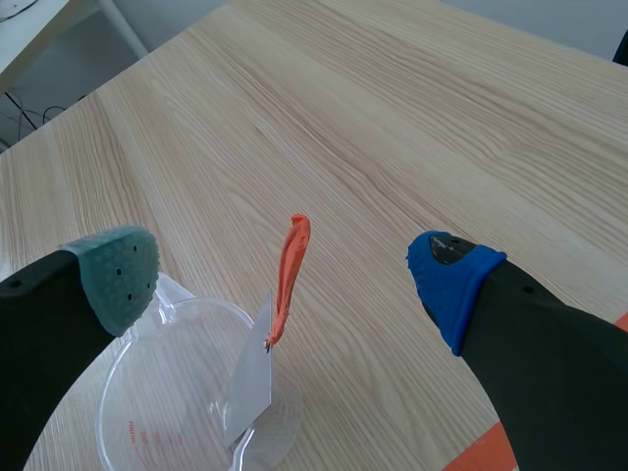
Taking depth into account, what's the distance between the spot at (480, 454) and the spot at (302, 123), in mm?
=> Straight line: 319 mm.
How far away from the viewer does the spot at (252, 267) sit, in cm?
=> Roughly 31.9 cm from the viewpoint.
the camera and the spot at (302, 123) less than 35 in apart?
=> Yes
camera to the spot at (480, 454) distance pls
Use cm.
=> Around 20.6 cm.
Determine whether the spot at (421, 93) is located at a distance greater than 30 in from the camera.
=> No
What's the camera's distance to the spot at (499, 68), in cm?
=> Maybe 35.4 cm.
